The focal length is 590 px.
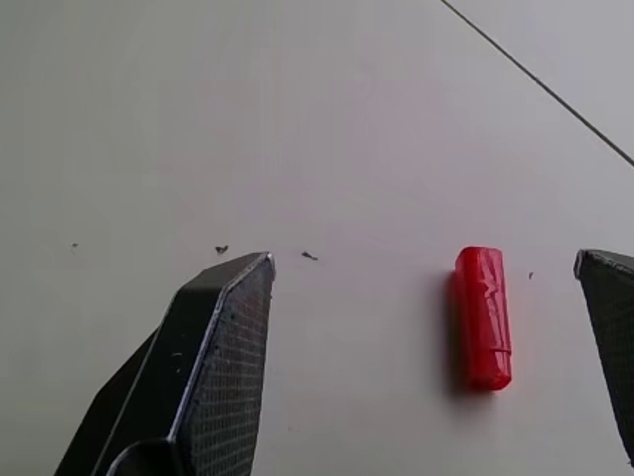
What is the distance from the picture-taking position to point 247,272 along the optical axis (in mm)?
90

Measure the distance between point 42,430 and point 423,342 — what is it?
6.5cm

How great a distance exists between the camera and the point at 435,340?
0.358ft

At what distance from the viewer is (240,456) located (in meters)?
0.074

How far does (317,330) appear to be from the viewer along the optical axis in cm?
10.8

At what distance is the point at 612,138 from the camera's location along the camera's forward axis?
0.492 ft

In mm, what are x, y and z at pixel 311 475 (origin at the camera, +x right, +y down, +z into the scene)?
(-1, 36, 87)

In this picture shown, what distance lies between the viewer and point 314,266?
0.119m

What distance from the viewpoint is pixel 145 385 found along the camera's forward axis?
0.061 m

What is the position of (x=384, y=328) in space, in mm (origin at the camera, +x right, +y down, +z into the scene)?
(13, 17, 111)

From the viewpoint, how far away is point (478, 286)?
4.23 inches

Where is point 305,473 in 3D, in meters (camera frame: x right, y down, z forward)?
(-0.002, 0.035, 0.087)

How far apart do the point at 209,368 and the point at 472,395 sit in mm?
55

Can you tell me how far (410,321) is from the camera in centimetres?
11.2

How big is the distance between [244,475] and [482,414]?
0.144 ft
